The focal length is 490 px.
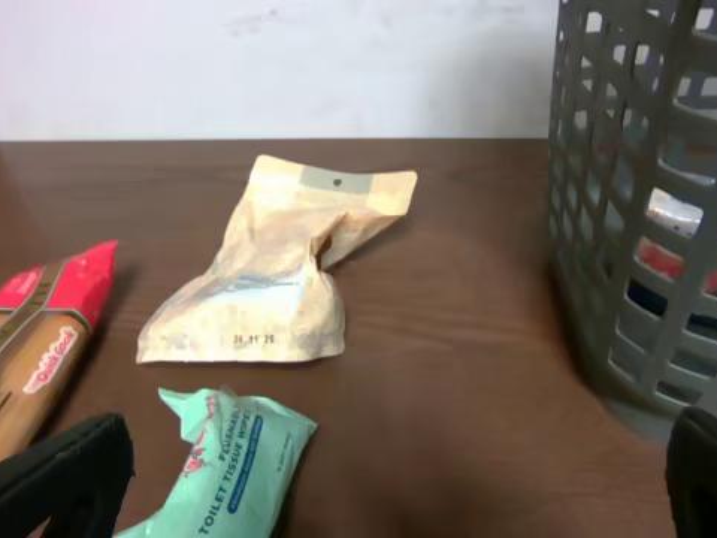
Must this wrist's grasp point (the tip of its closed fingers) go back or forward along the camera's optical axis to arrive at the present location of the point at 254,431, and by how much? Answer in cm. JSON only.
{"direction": "forward", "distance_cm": 13.8}

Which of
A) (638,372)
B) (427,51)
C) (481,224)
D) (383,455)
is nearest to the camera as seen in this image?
(638,372)

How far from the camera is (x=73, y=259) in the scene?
0.350m

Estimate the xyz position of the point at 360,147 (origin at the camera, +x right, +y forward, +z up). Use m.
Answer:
(0.003, 0.589, 0.147)

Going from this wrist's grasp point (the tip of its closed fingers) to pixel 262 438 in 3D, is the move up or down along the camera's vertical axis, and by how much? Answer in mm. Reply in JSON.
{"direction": "down", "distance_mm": 48}

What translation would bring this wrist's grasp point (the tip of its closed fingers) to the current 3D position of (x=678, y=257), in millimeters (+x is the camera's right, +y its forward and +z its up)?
(134, 105, 39)

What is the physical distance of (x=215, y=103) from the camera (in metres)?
0.605

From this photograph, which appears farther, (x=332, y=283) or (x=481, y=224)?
(x=481, y=224)

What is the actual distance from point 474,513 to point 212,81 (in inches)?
21.50

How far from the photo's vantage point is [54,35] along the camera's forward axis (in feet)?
1.878

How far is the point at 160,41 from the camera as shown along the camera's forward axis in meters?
0.565

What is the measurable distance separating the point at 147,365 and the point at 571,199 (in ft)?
0.966

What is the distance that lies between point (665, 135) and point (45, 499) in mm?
205

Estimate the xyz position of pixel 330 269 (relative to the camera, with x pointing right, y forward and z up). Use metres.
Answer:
(-0.023, 0.401, -0.001)

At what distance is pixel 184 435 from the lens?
0.748 feet

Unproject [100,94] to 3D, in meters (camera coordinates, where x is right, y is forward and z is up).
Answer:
(-0.327, 0.611, 0.220)

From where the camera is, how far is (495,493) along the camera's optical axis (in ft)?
0.810

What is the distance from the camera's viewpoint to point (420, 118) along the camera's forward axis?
59.1 centimetres

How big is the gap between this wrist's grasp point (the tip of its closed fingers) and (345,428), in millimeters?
195

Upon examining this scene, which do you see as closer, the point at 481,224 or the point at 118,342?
the point at 118,342

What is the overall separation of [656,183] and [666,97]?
32mm

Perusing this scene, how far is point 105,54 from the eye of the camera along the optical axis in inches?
22.88

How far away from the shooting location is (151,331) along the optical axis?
31.9 centimetres

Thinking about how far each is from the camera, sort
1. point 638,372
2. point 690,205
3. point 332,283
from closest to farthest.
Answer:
1. point 690,205
2. point 638,372
3. point 332,283

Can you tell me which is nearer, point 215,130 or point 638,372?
point 638,372

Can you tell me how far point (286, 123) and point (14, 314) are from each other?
391 millimetres

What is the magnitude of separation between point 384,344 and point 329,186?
0.544 ft
